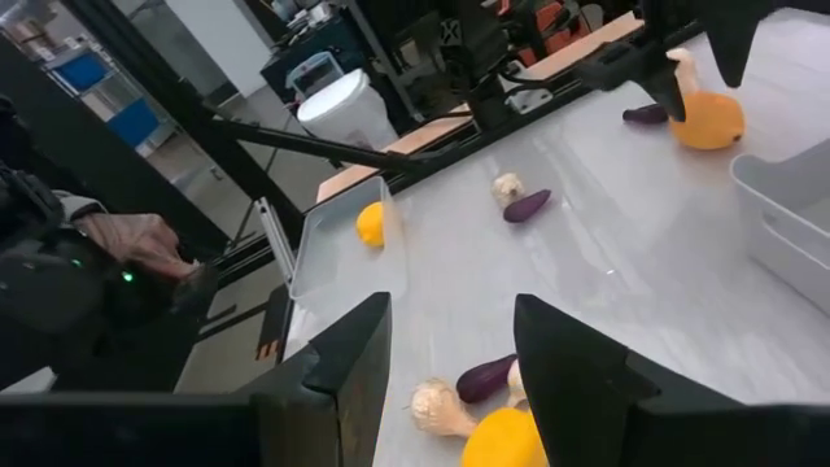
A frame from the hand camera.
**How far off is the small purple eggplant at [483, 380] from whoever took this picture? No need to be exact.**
33 cm

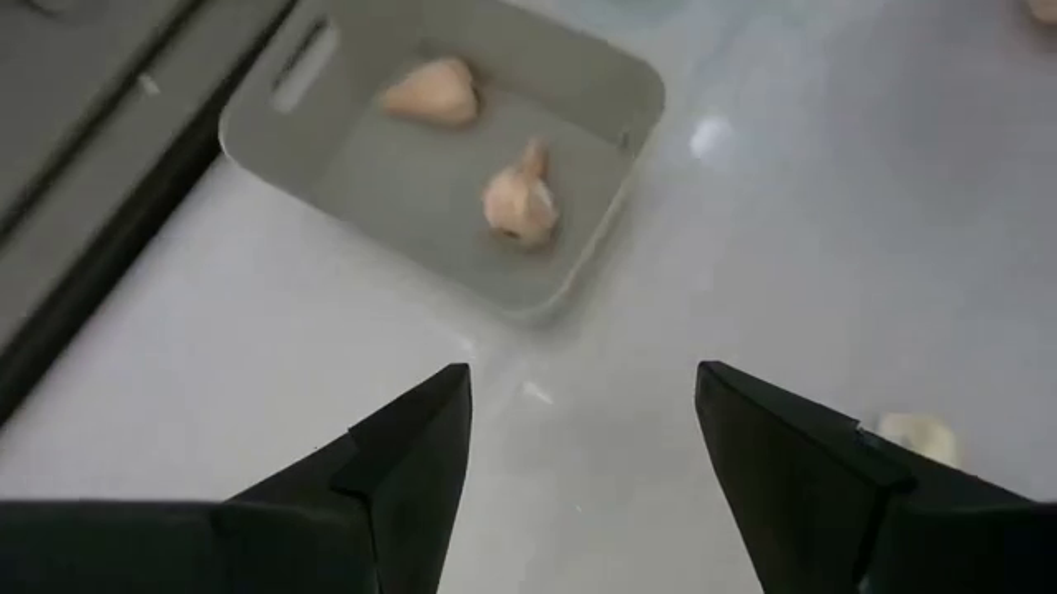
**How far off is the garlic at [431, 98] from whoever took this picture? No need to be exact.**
31 cm

